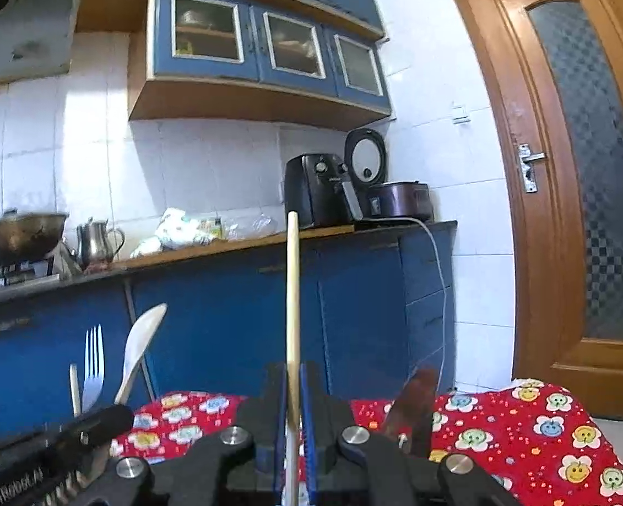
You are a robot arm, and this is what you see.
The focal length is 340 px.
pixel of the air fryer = x=315, y=195
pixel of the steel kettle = x=95, y=239
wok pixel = x=12, y=234
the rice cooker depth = 128.2 cm
